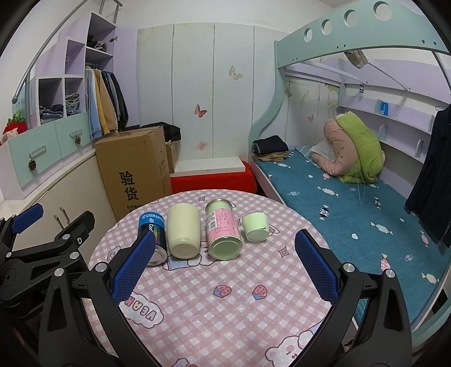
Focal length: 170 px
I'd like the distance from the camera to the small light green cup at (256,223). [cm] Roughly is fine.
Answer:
35
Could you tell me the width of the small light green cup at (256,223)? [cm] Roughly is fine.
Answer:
5
